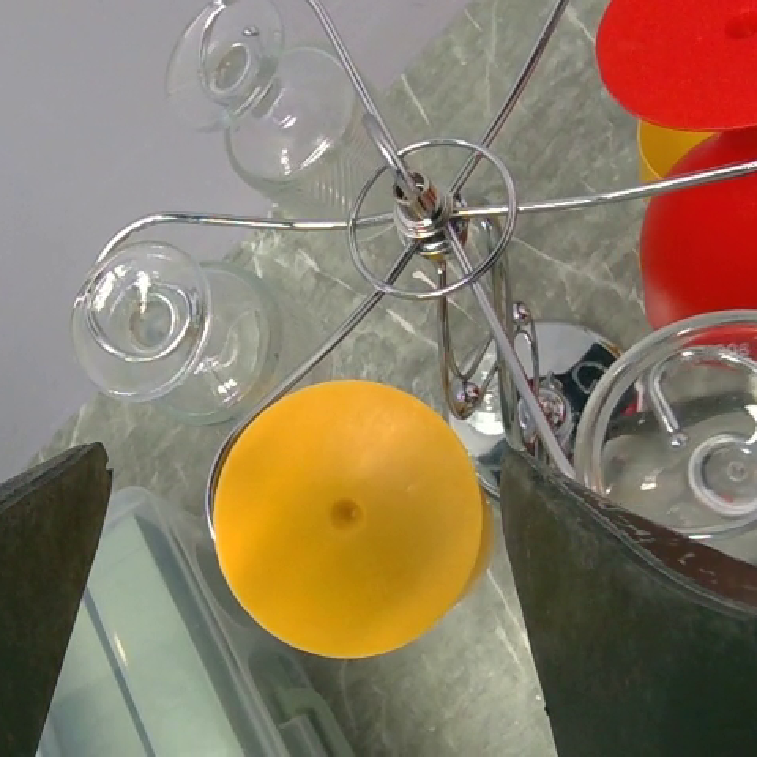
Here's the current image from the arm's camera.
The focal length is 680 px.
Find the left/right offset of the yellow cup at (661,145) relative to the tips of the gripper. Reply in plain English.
I'd say 18.5 centimetres to the right.
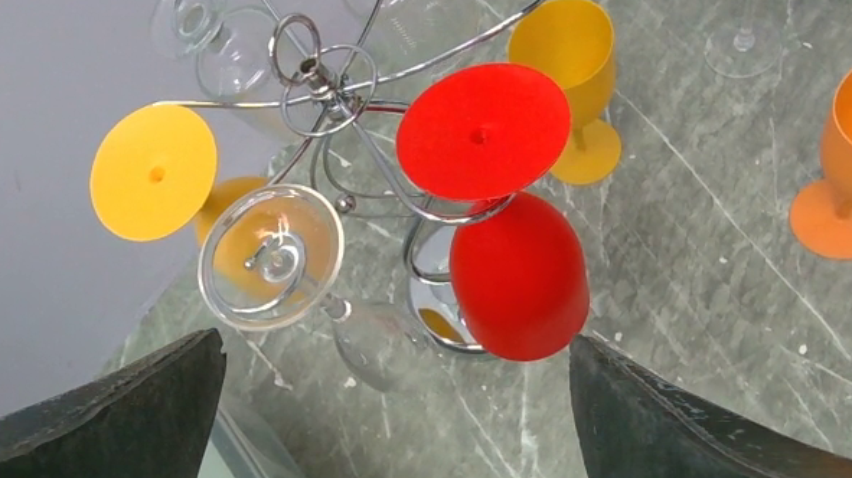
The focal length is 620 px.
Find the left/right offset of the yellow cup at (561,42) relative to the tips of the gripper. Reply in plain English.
I'd say 12.1 centimetres to the right.
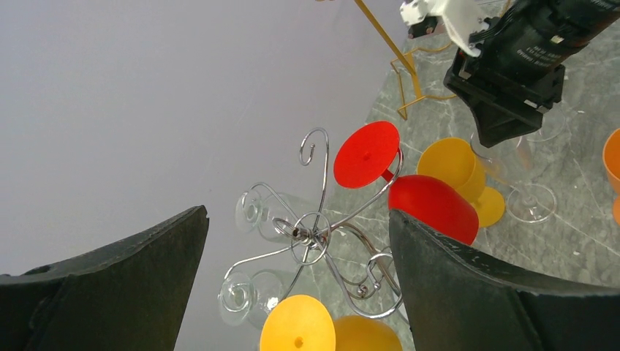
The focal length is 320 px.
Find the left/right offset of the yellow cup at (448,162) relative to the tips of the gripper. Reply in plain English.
I'd say 21.8 centimetres to the right.
